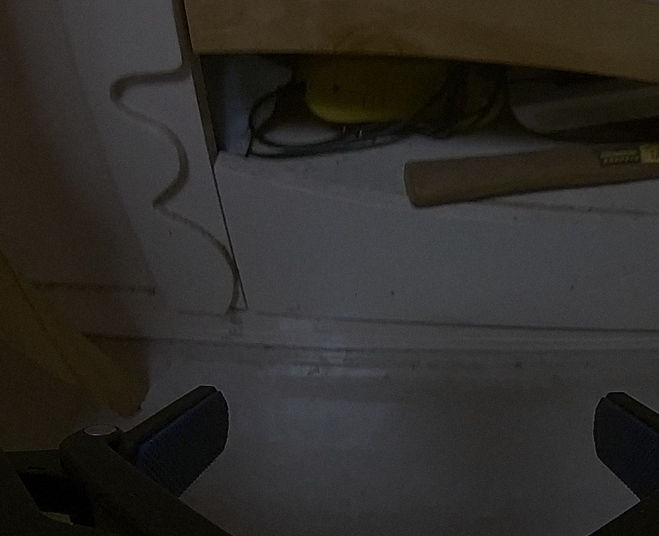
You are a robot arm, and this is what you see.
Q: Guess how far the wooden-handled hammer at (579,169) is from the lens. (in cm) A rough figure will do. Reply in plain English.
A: 37 centimetres, roughly.
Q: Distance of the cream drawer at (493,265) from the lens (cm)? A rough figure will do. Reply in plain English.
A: Somewhere near 40 centimetres.
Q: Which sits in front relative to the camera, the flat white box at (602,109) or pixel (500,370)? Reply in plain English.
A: The flat white box at (602,109) is nearer.
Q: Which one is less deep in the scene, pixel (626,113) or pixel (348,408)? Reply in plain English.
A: The nearer one is pixel (626,113).
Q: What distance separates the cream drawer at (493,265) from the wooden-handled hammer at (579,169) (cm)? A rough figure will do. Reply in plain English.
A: About 9 centimetres.
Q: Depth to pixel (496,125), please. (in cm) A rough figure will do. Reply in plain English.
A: Depth: 43 centimetres.
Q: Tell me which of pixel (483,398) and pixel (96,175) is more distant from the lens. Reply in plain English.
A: Pixel (483,398) is the more distant one.
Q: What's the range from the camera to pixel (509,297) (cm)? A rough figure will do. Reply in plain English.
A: Approximately 43 centimetres.
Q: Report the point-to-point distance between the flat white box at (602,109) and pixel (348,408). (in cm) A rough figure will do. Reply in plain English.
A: The distance is about 32 centimetres.
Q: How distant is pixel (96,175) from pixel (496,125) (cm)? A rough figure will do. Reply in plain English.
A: It's about 30 centimetres.
